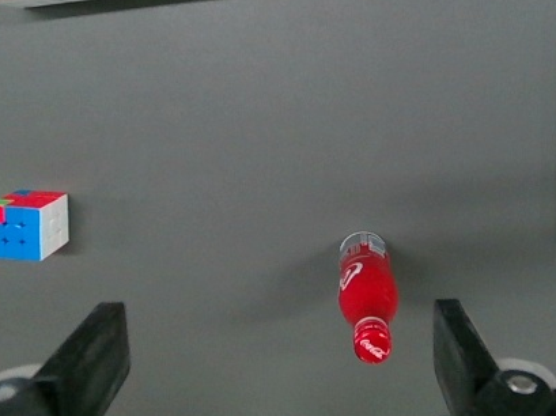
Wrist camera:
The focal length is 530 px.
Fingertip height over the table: 15 inches.
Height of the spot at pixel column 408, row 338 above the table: 0 inches.
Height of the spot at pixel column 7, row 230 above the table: 2 inches.
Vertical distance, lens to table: 21 inches.
